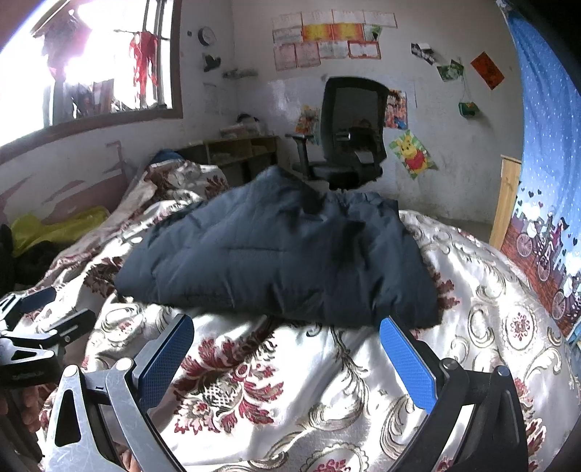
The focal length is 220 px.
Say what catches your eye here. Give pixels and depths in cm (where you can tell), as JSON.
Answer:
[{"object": "blue curtain", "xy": [545, 182]}, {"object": "low wooden shelf", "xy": [236, 153], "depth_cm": 128.9}, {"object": "black office chair", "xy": [349, 142], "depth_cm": 101.9}]

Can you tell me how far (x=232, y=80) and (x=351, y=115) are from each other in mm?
1393

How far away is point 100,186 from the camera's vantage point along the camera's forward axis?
0.74 meters

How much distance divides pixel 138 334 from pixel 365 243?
36.1cm

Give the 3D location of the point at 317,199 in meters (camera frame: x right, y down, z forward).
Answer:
(0.054, -0.092, 0.379)

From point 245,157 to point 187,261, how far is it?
4.185 feet

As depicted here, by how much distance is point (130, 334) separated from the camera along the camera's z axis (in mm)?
247

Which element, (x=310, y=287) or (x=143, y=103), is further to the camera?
(x=143, y=103)

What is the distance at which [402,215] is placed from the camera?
0.51 meters

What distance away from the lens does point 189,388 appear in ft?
0.72

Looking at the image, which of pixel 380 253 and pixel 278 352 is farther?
pixel 380 253

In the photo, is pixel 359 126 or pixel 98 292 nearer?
pixel 98 292

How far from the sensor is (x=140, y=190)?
72.4 centimetres

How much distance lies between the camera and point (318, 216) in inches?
12.76

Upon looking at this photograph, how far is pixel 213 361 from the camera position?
247 mm

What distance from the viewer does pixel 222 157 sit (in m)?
1.15

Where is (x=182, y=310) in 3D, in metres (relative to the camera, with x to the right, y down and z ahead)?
(-0.158, 0.089, 0.304)

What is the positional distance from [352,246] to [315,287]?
3.56 inches
